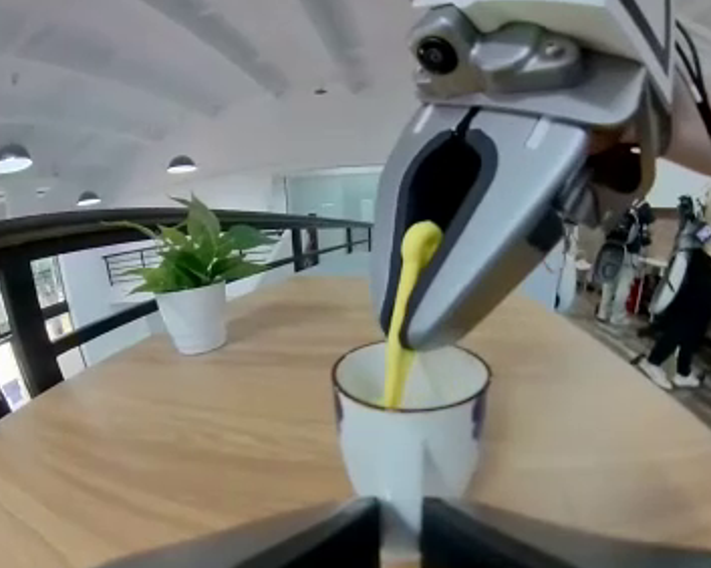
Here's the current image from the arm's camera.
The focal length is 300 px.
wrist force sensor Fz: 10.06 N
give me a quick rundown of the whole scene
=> A grey gripper is holding a yellow stick-like object with its lower end in a white cup on a wooden table. A potted green plant sits to the left by a dark railing. Behind is a bright indoor space with hanging lamps, and someone in dark trousers is partly visible on the right.
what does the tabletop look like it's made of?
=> It looks like light wood, or a wood-grain laminate.
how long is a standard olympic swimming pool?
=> 50 metres
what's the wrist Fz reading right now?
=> 10.06 N
Checking: how far is the upright cup at pixel <411, 419> from my camera right now? I need it in centimeters.
=> 11.1 centimetres
How far apart are the spot at pixel <403, 299> and the upright cup at pixel <411, 419> in real space, point to point? I need it in centimeters.
=> 5.0 centimetres
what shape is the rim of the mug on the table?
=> The rim is round, showing as an oval from this angle.
